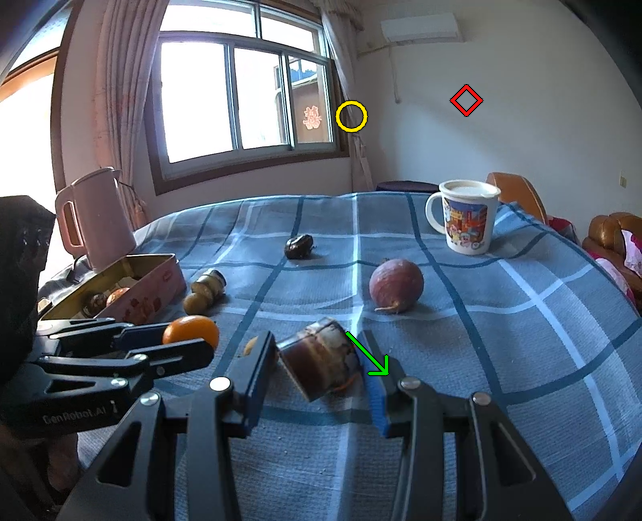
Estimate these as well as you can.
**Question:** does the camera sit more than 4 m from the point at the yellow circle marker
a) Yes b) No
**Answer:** b) No

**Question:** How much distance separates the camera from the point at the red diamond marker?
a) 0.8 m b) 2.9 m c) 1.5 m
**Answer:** c) 1.5 m

